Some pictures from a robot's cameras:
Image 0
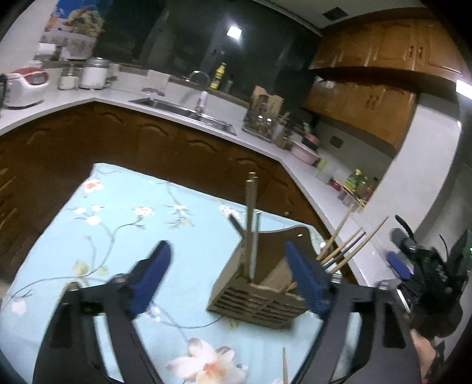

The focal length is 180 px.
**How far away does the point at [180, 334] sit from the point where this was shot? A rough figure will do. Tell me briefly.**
Approximately 21 centimetres.

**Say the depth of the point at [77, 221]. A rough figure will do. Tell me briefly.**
About 27 centimetres from the camera.

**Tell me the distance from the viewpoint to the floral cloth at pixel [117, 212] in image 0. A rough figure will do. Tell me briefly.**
35 centimetres, roughly.

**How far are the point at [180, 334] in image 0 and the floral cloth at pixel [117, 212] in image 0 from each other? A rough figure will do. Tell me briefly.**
Straight line: 28 centimetres.

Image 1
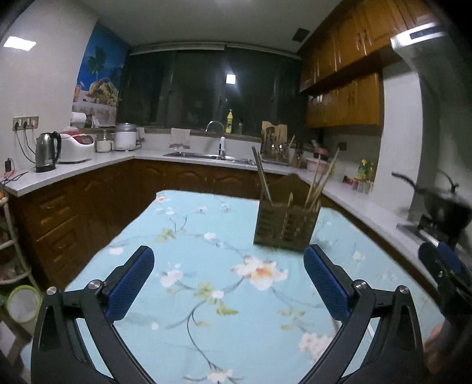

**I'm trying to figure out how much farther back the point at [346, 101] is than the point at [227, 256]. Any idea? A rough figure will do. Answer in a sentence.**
The point at [346, 101] is 67 centimetres farther back.

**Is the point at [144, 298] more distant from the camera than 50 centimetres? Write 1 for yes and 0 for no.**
0

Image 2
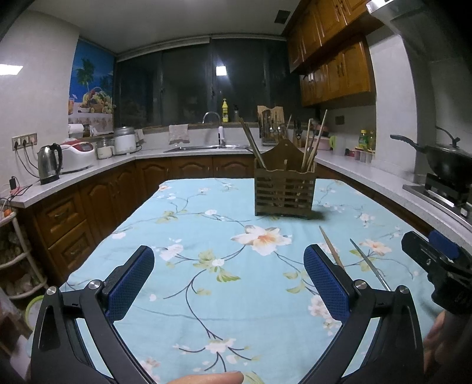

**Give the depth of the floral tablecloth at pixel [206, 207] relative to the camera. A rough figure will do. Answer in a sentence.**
Its depth is about 50 centimetres.

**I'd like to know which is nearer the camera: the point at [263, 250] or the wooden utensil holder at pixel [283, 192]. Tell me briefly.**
Looks like the point at [263, 250].

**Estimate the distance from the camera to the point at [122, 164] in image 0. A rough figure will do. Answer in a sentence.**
It's 119 centimetres away.

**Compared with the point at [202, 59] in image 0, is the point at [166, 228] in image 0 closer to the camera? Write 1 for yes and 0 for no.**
1

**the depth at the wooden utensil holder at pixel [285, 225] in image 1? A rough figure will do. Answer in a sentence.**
The camera is 41 centimetres from the wooden utensil holder at pixel [285, 225] in image 1.

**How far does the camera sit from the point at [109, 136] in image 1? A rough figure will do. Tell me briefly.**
148 centimetres or so.

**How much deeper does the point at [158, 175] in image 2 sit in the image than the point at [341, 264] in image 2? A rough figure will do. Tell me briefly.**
Something like 126 centimetres.

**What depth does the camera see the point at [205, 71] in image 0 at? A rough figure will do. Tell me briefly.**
Roughly 146 centimetres from the viewpoint.

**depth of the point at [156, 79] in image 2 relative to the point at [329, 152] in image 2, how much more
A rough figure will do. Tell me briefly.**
About 44 centimetres.

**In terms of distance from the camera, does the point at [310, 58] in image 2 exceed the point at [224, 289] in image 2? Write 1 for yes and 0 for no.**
1

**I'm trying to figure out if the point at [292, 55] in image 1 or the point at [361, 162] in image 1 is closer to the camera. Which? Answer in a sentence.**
The point at [361, 162] in image 1 sits closer.

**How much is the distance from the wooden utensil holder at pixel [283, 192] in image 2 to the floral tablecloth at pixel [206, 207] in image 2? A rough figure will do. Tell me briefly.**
Somewhere around 21 centimetres.

